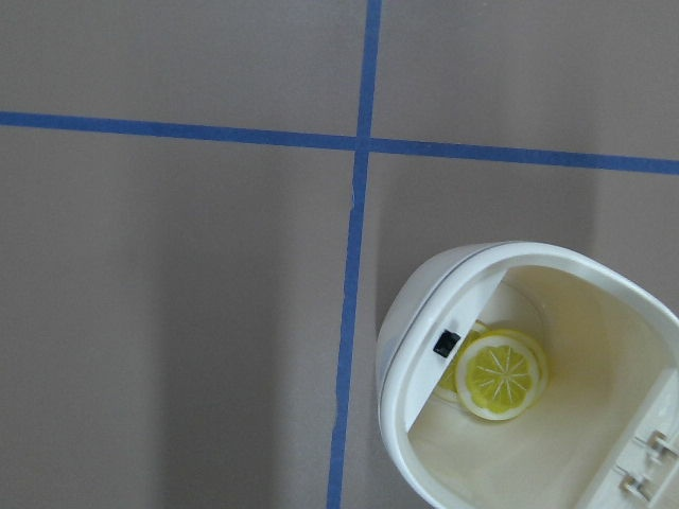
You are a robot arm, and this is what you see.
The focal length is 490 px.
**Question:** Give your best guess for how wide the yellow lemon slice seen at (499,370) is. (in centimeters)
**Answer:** A gripper closing on the yellow lemon slice seen at (499,370) needs an opening of about 5.7cm.

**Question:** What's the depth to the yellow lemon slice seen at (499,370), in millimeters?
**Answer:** In this image, the depth of the yellow lemon slice seen at (499,370) is roughly 336mm.

